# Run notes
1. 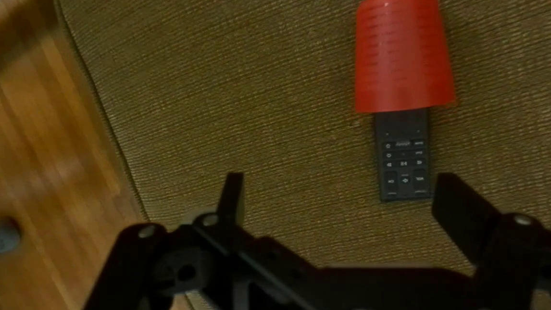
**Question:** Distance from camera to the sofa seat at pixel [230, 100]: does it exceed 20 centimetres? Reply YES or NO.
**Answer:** YES

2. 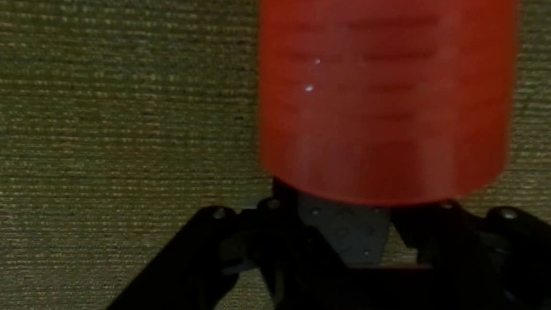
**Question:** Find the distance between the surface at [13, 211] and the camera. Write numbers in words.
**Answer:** Seventeen centimetres

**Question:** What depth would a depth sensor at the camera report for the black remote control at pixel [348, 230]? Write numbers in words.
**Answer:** Fourteen centimetres

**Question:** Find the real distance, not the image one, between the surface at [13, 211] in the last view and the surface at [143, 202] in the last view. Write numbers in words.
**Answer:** Six centimetres

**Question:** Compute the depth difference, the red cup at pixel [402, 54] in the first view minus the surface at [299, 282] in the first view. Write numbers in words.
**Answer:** Seventeen centimetres

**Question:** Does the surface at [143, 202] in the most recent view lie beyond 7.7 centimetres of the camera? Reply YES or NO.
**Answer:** YES

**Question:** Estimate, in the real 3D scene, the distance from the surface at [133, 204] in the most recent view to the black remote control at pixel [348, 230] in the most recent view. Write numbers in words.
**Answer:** Ten centimetres

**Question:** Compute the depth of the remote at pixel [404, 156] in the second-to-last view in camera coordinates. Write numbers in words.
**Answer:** Thirty-one centimetres

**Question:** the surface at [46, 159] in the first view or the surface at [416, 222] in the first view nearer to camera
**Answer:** The surface at [416, 222] in the first view

